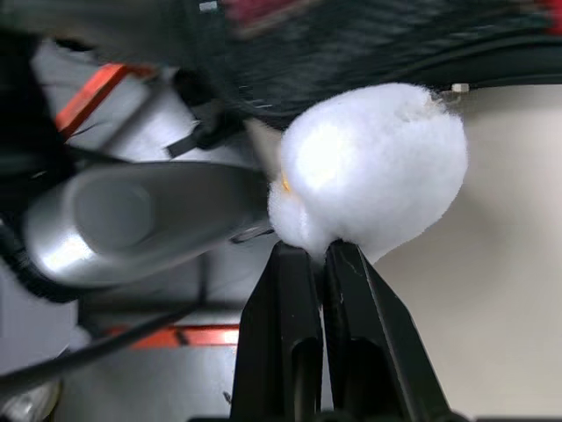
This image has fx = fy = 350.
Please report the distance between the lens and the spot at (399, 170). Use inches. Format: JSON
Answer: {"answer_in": 2.9}
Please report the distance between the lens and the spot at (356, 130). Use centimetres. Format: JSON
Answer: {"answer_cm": 7.2}
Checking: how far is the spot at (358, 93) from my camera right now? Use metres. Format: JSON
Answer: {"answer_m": 0.078}
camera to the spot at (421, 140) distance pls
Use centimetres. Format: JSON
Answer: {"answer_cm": 7.3}
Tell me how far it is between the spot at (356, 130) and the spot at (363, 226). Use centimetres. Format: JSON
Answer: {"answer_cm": 2.1}
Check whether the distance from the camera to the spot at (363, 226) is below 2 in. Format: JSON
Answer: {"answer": false}
